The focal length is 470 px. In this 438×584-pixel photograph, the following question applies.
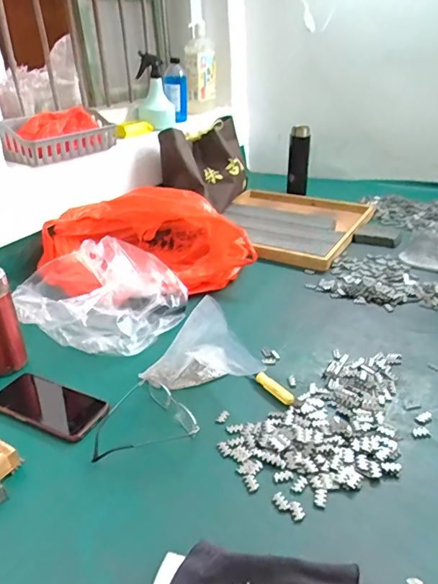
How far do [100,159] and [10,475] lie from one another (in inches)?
29.72

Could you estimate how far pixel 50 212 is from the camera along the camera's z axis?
983 mm

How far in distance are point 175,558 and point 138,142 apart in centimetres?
98.3

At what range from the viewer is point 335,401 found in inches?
25.37

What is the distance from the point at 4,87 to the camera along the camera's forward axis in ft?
3.45

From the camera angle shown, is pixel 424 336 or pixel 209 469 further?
pixel 424 336

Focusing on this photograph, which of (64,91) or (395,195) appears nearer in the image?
(64,91)

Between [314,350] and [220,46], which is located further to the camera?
[220,46]

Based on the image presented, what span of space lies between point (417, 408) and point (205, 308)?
317 millimetres

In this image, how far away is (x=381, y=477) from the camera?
1.749ft

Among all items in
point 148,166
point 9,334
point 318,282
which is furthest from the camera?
point 148,166

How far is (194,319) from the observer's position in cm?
62.2

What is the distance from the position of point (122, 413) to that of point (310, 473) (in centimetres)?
25.1

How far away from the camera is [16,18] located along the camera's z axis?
41.16 inches

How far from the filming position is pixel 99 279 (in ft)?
2.86

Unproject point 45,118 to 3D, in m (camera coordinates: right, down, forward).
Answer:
(-0.371, -0.370, 0.994)

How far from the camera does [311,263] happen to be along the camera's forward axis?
100.0cm

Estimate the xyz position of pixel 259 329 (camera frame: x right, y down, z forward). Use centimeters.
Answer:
(6.9, 6.3, 79.4)

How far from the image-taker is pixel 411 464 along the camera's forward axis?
1.793 ft

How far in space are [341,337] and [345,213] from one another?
551mm

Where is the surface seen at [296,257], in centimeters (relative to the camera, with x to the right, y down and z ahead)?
(16.9, -7.6, 101.6)

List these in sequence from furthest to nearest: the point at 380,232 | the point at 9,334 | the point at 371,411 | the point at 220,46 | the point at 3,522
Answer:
the point at 220,46
the point at 380,232
the point at 9,334
the point at 371,411
the point at 3,522

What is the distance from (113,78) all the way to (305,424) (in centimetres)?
112.1
